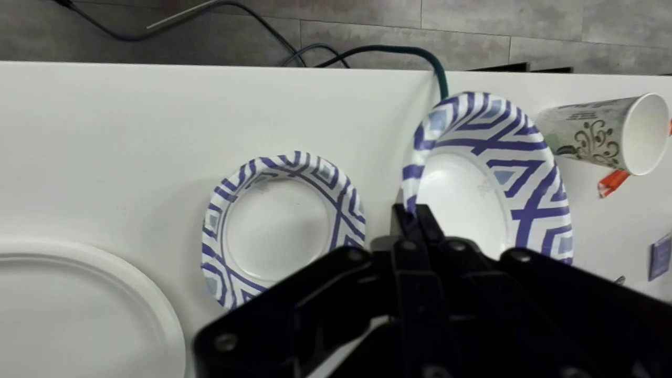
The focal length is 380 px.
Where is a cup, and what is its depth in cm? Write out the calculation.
Position in the image: (604, 133)
Edges: (599, 101), (609, 167)
Size in pixels = sqrt((609 - 599)^2 + (167 - 101)^2) = 67 px
Real size: about 7.4 cm
Distance = focal length * real size / size in pixels = 380 * 7.4 / 67 = 42.0 cm
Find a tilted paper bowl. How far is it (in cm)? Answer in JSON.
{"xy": [491, 181], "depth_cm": 23.7}
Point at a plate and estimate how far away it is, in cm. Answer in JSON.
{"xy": [78, 314], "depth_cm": 29.6}
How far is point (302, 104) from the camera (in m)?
0.349
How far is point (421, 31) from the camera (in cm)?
137.2
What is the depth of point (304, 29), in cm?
119.3
